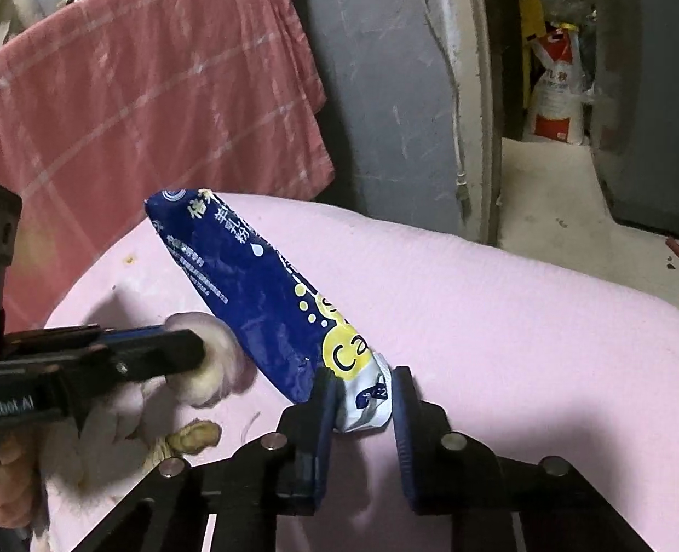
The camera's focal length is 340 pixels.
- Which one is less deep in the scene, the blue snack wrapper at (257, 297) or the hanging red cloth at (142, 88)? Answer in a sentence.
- Of the blue snack wrapper at (257, 297) and the hanging red cloth at (142, 88), the shallower in depth is the blue snack wrapper.
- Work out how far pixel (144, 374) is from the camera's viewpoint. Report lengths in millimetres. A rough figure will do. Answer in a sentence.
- Measured from the camera, pixel (144, 374) is 121 mm away.
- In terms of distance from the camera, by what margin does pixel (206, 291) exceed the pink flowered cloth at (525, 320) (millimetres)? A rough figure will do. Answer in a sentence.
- The camera's distance to pixel (206, 291) is greater than its distance to the pink flowered cloth at (525, 320) by 23 mm.
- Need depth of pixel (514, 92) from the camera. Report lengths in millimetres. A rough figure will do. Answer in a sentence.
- Pixel (514, 92) has a depth from the camera of 1032 mm.
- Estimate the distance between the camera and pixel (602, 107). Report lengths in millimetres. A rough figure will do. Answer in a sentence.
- From where the picture was taken, pixel (602, 107) is about 761 mm away.
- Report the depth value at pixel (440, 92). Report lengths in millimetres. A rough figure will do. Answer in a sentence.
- Pixel (440, 92) sits 454 mm from the camera.
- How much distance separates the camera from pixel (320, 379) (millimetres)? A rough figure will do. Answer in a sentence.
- The scene depth at pixel (320, 379) is 109 mm.
